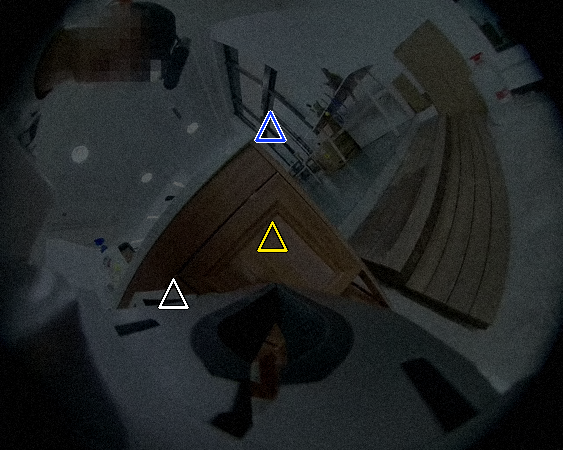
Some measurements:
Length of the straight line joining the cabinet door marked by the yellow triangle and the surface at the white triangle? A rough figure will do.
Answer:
0.18 m
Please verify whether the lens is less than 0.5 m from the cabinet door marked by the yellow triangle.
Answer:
Yes
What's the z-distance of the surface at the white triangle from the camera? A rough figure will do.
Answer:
0.13 m
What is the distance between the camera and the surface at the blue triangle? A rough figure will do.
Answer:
3.98 m
